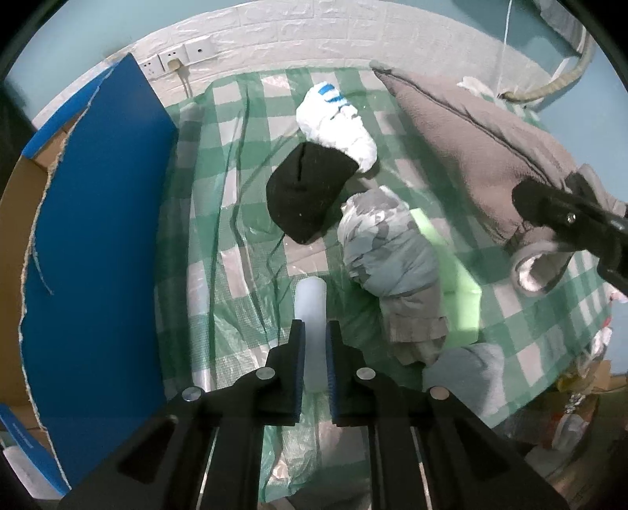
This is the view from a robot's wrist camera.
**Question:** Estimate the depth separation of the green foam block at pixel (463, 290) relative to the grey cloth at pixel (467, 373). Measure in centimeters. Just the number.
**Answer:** 6.6

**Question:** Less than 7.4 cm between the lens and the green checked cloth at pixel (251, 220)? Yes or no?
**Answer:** no

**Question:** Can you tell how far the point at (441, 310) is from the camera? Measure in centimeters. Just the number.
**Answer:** 13.0

